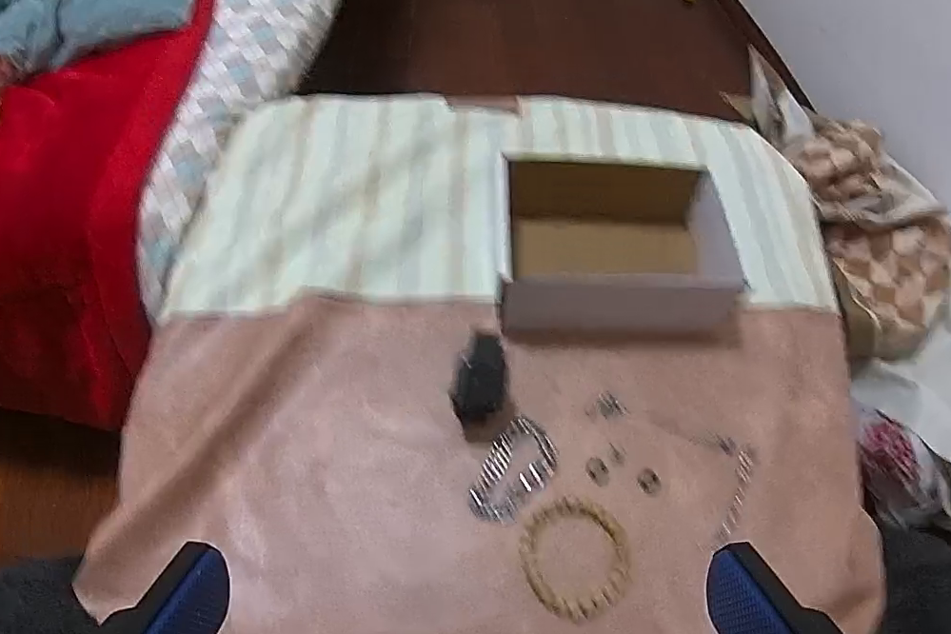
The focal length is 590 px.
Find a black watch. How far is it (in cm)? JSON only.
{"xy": [482, 383], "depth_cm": 37.2}
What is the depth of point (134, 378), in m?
0.557
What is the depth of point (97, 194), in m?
0.448
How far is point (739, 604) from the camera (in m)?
0.096
